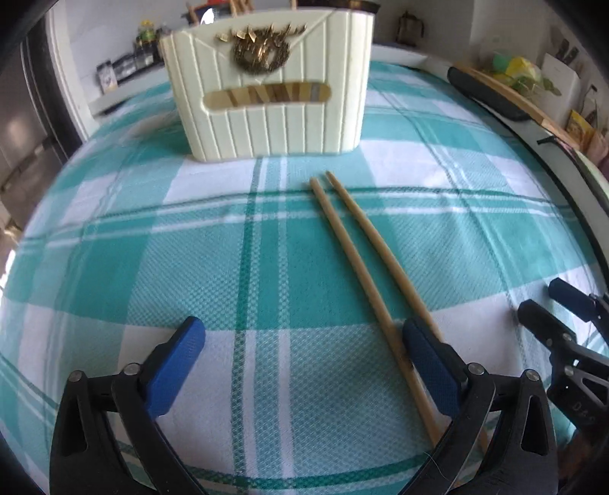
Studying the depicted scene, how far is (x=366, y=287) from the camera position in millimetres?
122

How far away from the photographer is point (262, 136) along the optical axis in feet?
0.57

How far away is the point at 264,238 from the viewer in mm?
143

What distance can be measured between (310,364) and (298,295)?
0.04 m

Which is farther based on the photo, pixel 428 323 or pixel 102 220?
pixel 102 220

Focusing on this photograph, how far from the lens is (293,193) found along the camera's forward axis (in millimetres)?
165

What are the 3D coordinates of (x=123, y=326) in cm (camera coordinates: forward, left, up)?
(11.0, 11.1, -4.6)

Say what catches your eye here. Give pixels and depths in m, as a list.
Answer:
- chopsticks (361,265): 0.128 m
- caddy (267,103): 0.151 m

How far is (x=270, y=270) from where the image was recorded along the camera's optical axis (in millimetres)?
131

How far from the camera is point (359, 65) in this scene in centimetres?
12.7

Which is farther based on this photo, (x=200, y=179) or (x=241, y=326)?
(x=200, y=179)

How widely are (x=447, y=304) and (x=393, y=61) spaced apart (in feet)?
2.23

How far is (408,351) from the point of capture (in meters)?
0.10

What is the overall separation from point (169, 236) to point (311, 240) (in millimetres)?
100

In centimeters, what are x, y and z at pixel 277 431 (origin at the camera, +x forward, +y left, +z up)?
(8.3, 1.1, -8.1)

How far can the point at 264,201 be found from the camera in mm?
161

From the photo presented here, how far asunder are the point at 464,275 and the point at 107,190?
0.34m

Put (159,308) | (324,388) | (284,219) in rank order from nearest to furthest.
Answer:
(324,388)
(159,308)
(284,219)
